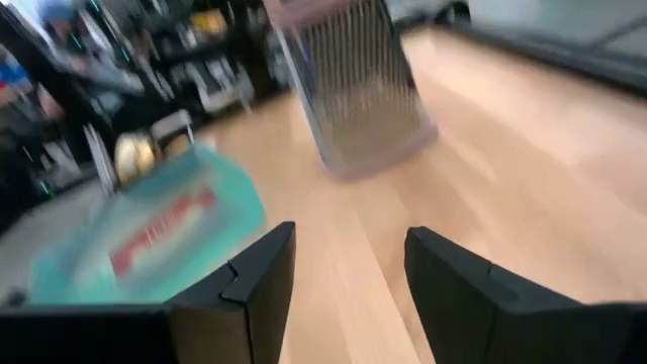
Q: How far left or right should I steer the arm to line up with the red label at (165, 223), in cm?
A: 23.9 left
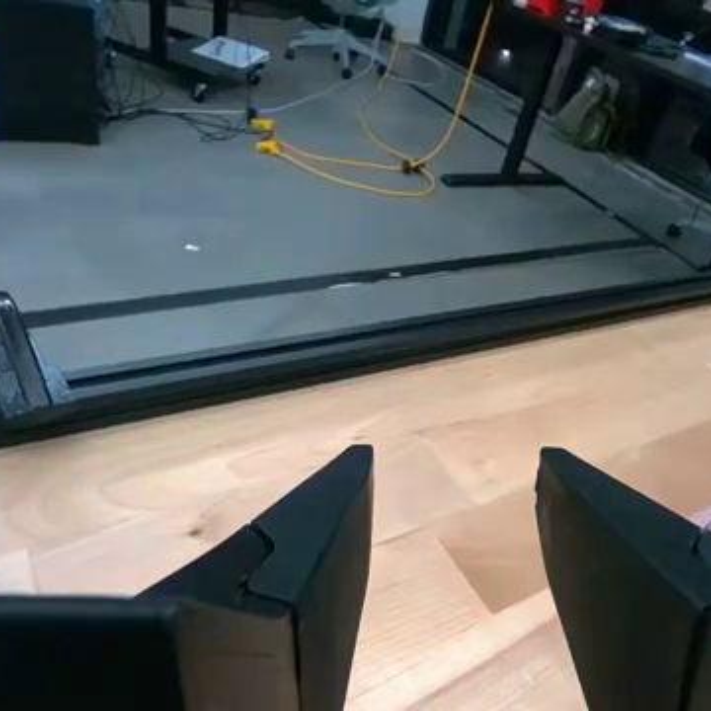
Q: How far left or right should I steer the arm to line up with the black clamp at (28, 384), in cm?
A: 15.9 left
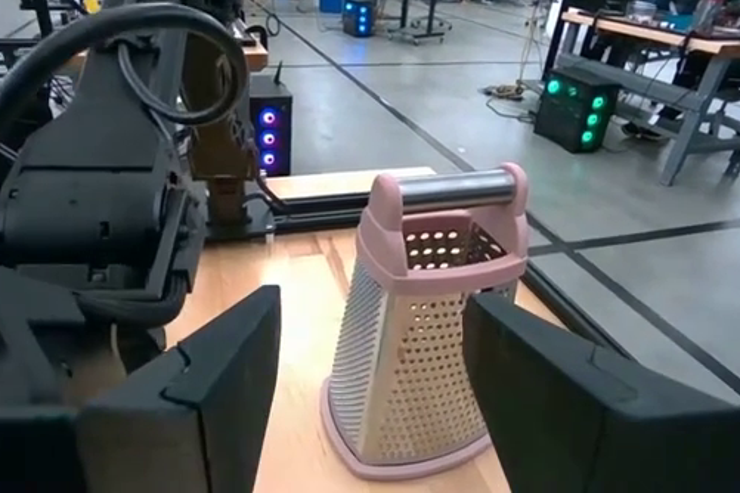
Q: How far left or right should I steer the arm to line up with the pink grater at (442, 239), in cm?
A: 7.6 right
